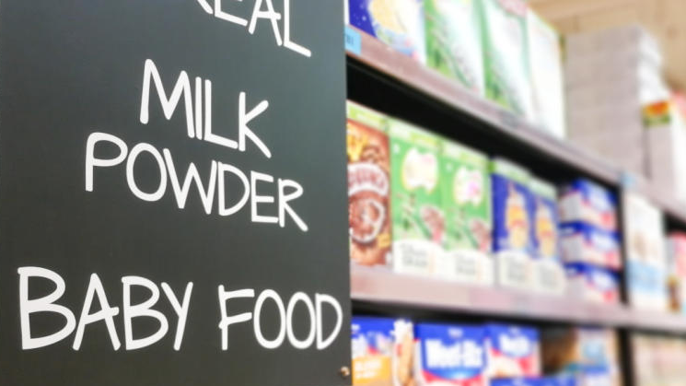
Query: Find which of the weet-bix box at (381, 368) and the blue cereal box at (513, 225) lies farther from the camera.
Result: The more distant is the blue cereal box.
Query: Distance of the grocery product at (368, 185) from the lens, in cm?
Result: 229.9 centimetres or so.
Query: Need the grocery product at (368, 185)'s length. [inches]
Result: It's about 11.1 inches long.
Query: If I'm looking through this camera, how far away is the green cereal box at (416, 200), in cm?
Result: Approximately 243.0 centimetres.
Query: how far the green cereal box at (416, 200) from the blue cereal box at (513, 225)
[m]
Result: approx 0.388 metres
